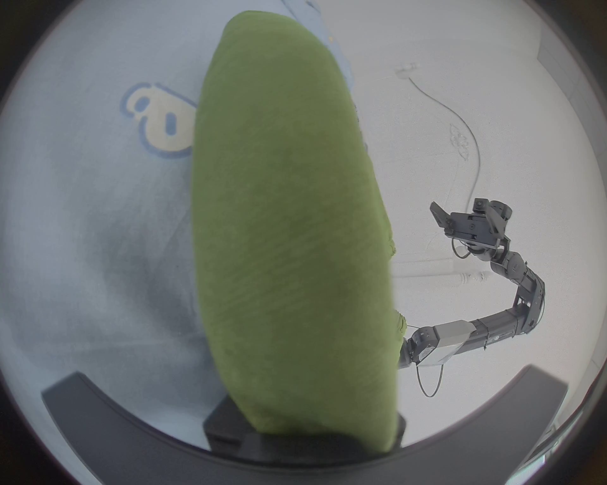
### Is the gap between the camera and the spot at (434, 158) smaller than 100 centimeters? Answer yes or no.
Yes

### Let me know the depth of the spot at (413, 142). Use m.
I'd estimate 0.64 meters.

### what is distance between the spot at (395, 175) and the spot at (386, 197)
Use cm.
I'd say 12 centimeters.

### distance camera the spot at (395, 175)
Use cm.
It's roughly 71 centimeters from the lens.

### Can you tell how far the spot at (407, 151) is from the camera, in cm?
Looks like 66 centimeters.

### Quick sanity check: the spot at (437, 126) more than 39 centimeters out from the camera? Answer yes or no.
Yes

